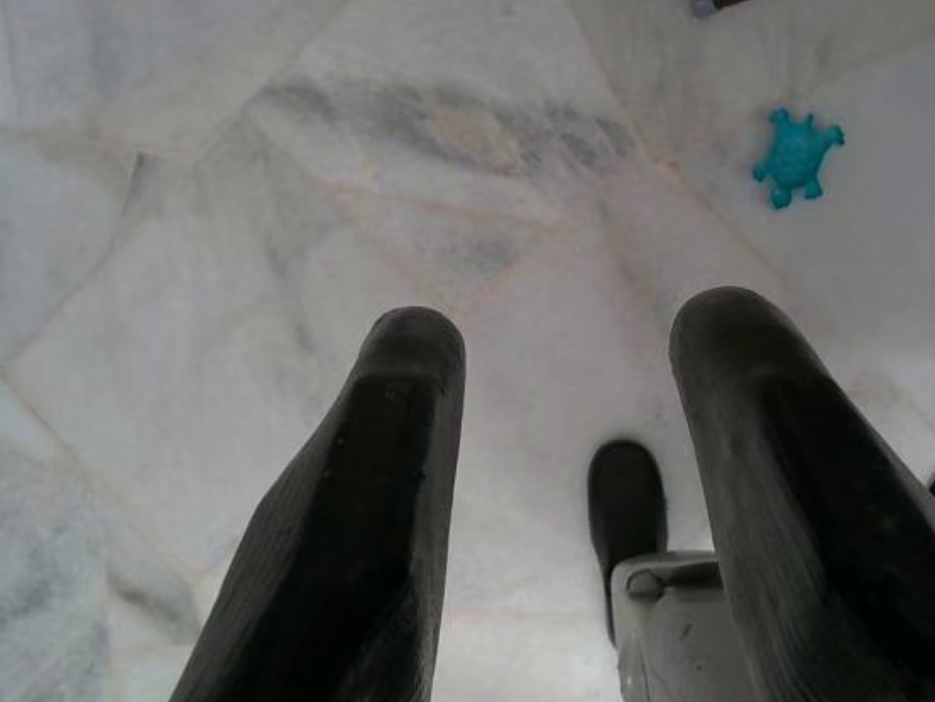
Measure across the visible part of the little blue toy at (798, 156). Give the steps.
Physical size ≈ 9.1 cm
Edges: (783, 207), (812, 113)
Size in the image = sqrt((812 - 783)^2 + (207 - 113)^2) = 98 px
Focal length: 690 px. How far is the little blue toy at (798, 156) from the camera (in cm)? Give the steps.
Depth = focal length * physical size / size in the image = 690 * 9.1 / 98 = 64.1 cm
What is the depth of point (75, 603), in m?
0.679
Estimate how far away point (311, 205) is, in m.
0.682
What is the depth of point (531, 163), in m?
0.665
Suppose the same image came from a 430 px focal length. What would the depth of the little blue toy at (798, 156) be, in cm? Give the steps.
Depth = focal length * physical size / size in the image = 430 * 9.1 / 98 = 39.9 cm
